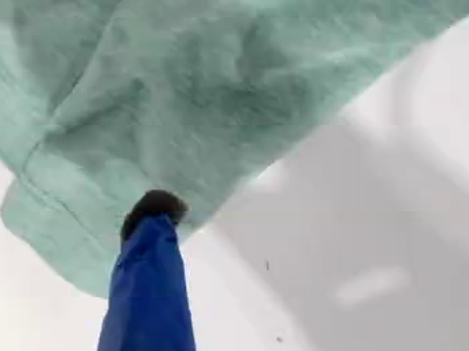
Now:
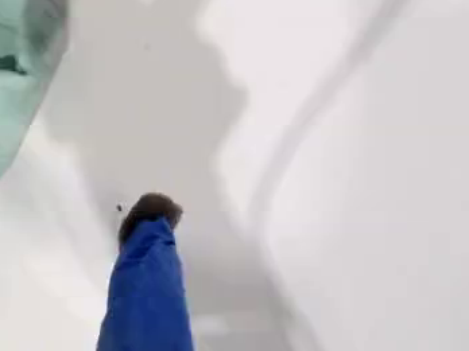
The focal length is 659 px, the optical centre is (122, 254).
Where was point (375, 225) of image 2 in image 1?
out of view
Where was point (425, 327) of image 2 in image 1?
out of view
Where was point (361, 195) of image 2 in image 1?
out of view
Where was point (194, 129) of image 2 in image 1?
out of view
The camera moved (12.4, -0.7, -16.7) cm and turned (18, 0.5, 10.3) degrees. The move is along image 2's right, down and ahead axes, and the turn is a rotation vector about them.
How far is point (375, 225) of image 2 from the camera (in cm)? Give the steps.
In image 1: out of view, so can't triangulate
Estimated depth ≈ 24.9 cm
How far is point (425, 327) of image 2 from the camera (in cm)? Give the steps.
In image 1: out of view, so can't triangulate
Estimated depth ≈ 25.7 cm
